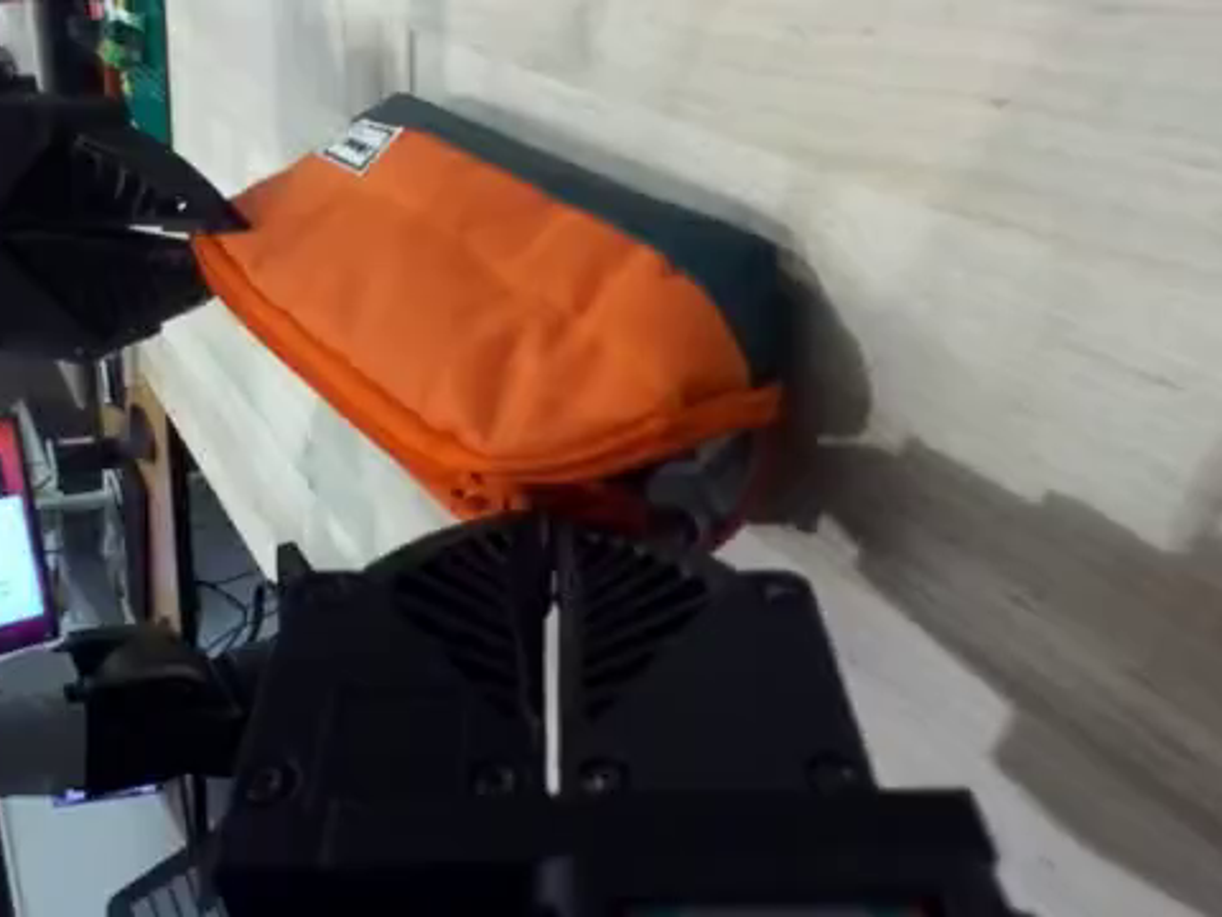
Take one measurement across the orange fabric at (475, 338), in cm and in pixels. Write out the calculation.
Physical size ~ 7.8 cm
Edges: (382, 447), (585, 211)
Size in the image = sqrt((585 - 382)**2 + (447 - 211)**2) = 311 px
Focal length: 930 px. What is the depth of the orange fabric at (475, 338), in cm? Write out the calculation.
Distance = focal length * physical size / size in the image = 930 * 7.8 / 311 = 23.3 cm
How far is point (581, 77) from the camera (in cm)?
28.6
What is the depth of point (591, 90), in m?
0.28
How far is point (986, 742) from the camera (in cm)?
20.9
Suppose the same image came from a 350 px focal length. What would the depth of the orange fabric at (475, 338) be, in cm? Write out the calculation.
Distance = focal length * physical size / size in the image = 350 * 7.8 / 311 = 8.8 cm
